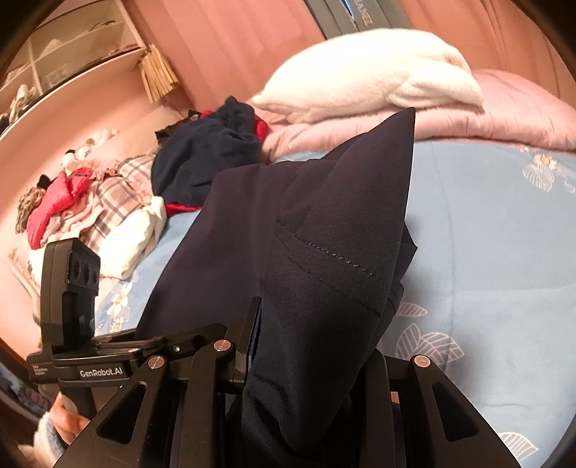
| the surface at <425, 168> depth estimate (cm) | 24.8 |
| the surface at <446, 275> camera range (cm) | 14.7 |
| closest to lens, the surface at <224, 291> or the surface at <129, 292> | surface at <224, 291> |
